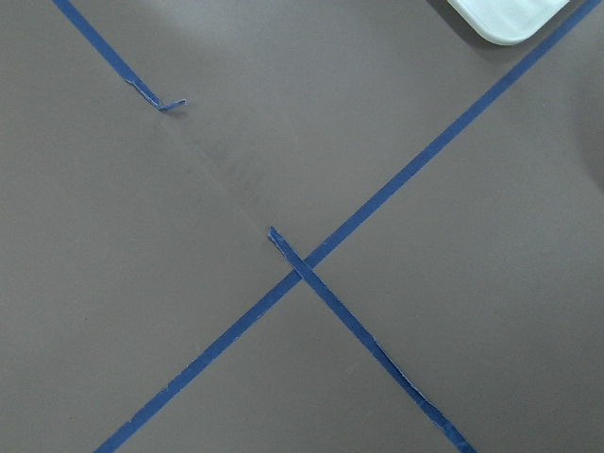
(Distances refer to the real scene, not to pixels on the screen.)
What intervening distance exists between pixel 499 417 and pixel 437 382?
0.056 meters

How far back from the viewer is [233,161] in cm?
34.7

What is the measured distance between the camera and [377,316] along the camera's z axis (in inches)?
13.49

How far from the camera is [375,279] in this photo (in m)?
0.346

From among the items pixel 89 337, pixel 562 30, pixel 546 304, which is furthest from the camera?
pixel 562 30

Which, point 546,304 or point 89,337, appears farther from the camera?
point 546,304

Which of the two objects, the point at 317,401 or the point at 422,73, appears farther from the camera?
the point at 422,73

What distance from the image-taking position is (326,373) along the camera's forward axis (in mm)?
334

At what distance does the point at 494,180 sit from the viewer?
1.193 ft

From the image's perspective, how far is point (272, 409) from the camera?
12.91 inches

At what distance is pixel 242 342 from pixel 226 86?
20.2 cm

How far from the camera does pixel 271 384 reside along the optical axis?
1.083ft

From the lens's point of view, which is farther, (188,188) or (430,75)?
(430,75)

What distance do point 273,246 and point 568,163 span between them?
259mm

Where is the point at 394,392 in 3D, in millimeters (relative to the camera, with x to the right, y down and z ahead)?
(70, 125, 337)

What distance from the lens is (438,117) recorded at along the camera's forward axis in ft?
1.200

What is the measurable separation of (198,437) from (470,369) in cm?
21.3

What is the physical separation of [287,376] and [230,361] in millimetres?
44

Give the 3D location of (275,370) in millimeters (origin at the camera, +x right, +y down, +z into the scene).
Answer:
(-21, 107, 331)

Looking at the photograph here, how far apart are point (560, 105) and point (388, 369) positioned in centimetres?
26.8

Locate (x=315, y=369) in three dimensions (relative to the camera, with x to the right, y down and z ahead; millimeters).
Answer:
(10, 107, 334)

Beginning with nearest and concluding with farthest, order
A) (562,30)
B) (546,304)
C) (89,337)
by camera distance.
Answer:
(89,337), (546,304), (562,30)

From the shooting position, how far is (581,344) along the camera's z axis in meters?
0.354
